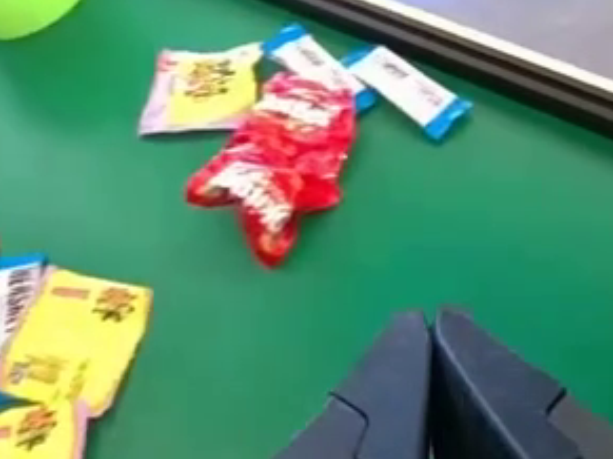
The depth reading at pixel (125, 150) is 19 inches.
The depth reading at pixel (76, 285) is 17 inches.
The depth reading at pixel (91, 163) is 19 inches.
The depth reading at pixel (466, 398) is 3 inches.
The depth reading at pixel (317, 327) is 15 inches.
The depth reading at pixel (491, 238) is 15 inches.
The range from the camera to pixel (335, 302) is 15 inches.
